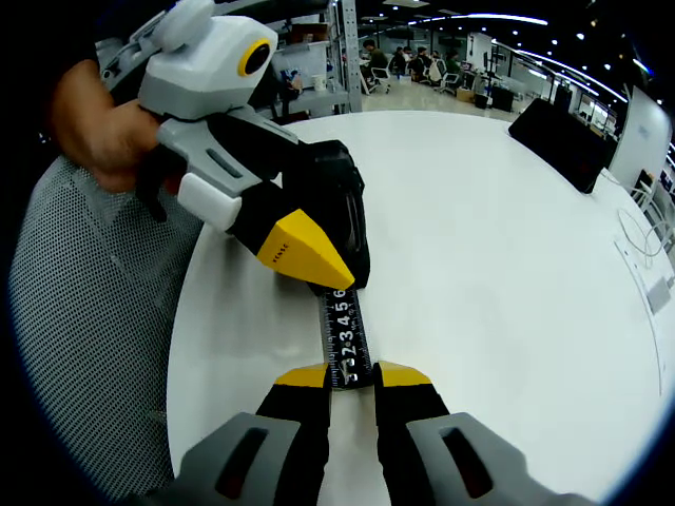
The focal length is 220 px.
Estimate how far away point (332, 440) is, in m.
0.10
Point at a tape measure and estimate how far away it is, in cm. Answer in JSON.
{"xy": [345, 347], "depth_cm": 11.8}
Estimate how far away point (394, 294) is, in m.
0.15
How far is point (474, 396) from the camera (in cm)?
10.2
